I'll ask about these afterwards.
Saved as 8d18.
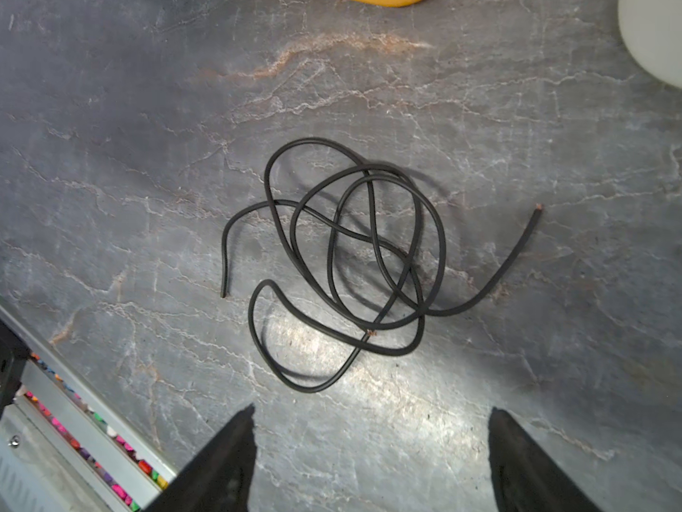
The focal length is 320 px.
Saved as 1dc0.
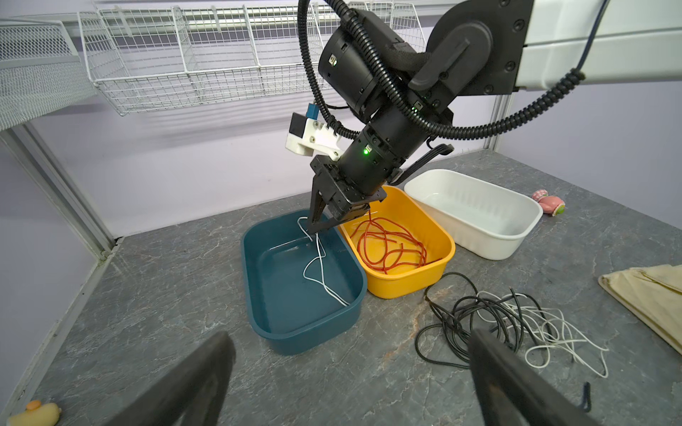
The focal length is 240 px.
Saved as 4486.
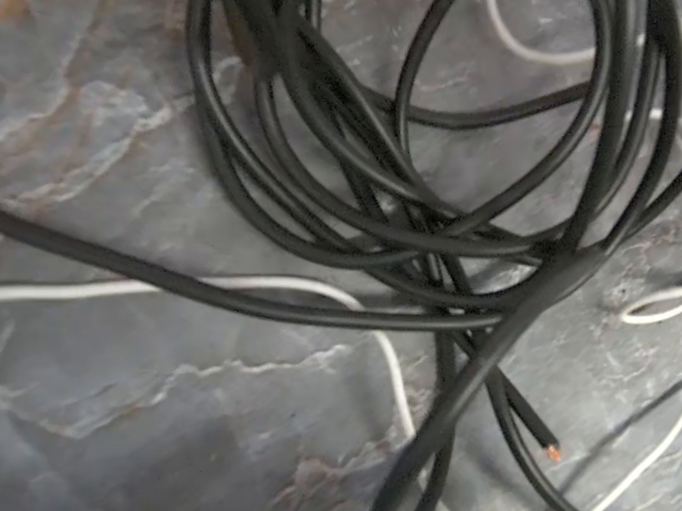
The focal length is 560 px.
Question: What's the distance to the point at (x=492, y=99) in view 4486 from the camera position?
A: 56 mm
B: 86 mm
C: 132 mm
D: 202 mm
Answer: C

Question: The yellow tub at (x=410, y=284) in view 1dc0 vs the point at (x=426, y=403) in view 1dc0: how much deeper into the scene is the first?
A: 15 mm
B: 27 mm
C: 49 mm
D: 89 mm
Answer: D

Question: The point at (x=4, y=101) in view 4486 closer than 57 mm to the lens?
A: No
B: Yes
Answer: A

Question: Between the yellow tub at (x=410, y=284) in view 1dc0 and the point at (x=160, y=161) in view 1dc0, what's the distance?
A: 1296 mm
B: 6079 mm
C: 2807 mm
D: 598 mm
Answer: D

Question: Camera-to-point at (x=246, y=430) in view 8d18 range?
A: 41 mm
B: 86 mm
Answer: B

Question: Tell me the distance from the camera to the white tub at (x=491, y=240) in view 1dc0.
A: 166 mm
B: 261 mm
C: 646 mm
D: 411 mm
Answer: D

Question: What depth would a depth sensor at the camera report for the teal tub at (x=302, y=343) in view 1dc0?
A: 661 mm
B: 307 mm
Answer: B

